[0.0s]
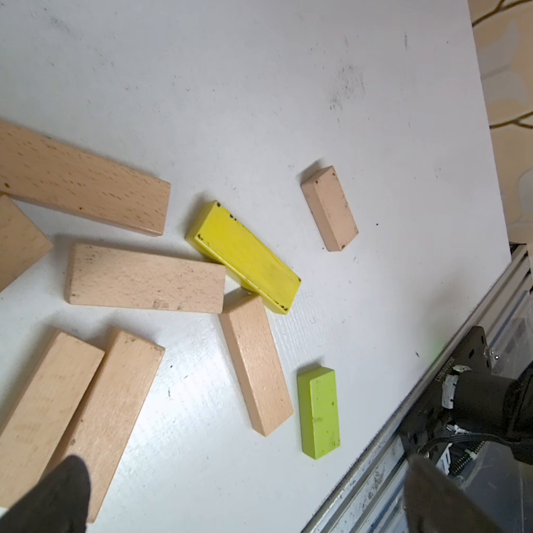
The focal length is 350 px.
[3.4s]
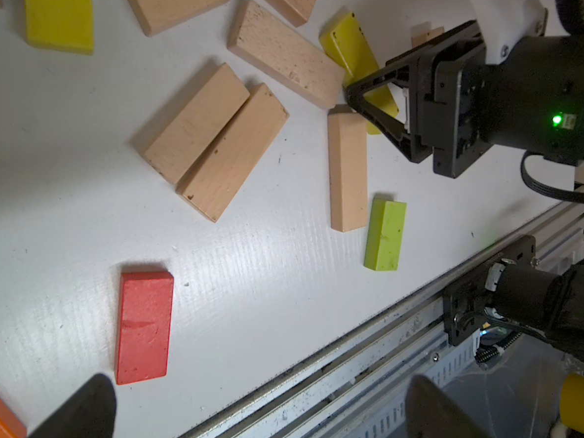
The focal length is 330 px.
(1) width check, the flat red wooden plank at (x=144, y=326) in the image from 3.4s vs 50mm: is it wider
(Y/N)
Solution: N
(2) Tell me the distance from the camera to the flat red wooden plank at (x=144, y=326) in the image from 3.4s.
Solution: The depth is 196mm.
